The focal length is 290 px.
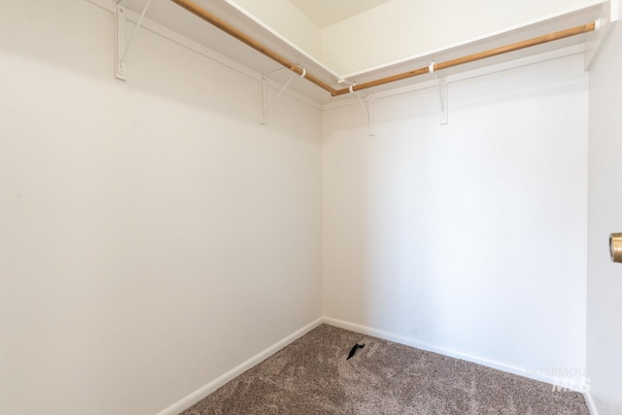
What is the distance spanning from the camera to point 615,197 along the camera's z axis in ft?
4.02

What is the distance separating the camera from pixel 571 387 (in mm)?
1788

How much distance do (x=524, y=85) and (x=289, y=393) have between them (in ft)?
8.10

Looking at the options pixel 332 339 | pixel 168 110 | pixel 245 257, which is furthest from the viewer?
pixel 332 339

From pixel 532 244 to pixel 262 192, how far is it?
1853 millimetres

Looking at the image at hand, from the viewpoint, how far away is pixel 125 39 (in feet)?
4.60

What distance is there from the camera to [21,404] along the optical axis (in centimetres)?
112

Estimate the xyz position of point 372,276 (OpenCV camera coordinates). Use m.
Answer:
(0.54, 0.61, 2.56)

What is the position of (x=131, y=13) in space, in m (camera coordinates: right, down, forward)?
(-0.87, -0.94, 1.41)

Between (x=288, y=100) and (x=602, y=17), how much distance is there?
1878mm

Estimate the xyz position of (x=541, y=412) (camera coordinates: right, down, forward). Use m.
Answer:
(1.28, 1.14, 1.61)

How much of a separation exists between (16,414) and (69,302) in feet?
1.37

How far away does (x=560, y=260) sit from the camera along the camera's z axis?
71.3 inches

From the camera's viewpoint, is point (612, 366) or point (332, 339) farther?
point (332, 339)

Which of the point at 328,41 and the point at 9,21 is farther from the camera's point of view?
the point at 328,41

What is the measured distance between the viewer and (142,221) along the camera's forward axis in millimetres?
1481

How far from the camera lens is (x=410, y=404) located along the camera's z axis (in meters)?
1.70

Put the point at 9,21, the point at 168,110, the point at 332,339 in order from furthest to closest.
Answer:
the point at 332,339 → the point at 168,110 → the point at 9,21

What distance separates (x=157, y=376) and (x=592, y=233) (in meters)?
2.50

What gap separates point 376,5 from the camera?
7.92ft

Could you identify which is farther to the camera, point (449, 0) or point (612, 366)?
point (449, 0)

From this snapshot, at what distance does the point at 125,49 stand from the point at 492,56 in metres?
2.06

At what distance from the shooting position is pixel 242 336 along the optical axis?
201 cm
